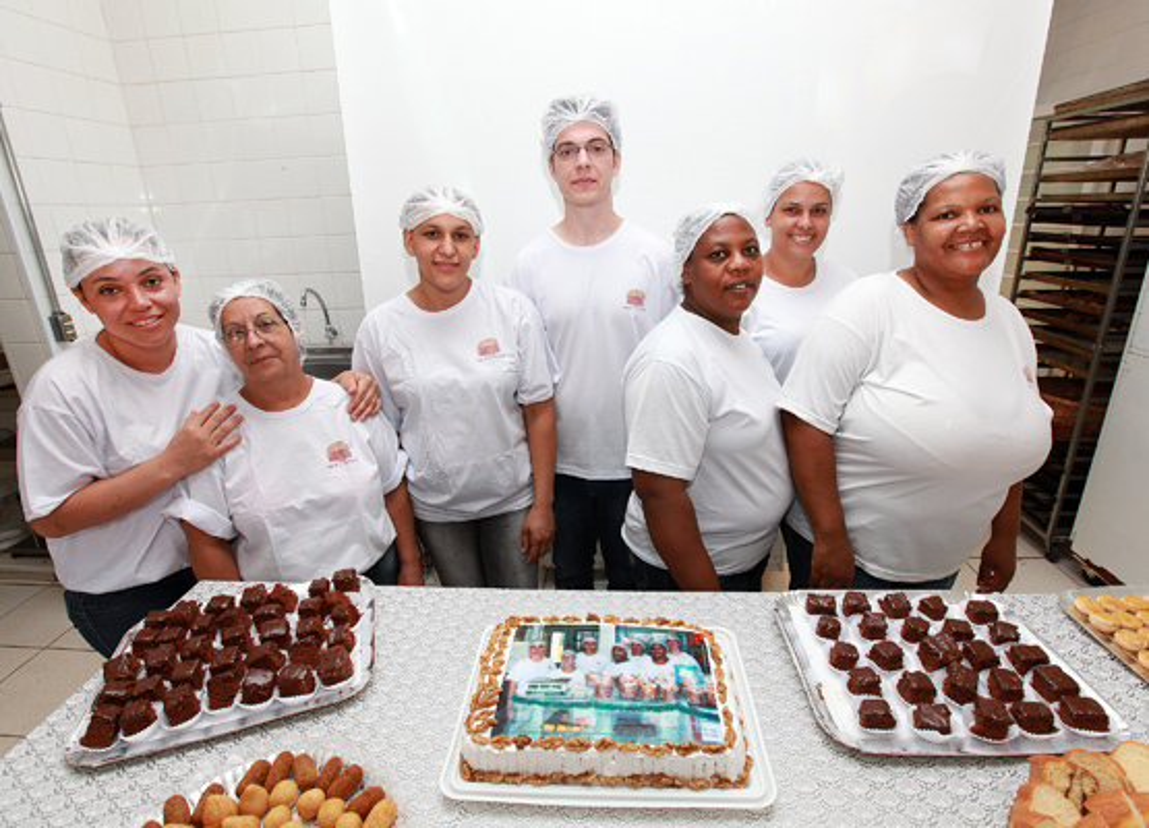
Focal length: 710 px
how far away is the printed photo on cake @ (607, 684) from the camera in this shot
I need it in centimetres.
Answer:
92.9
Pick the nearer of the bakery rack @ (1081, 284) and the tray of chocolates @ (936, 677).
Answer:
tray of chocolates
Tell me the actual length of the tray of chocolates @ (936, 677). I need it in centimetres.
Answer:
47.7
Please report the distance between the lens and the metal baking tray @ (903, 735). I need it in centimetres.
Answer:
88.7
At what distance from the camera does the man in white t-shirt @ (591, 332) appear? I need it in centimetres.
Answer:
163.4
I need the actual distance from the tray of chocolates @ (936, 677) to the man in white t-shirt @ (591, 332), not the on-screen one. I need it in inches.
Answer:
38.4
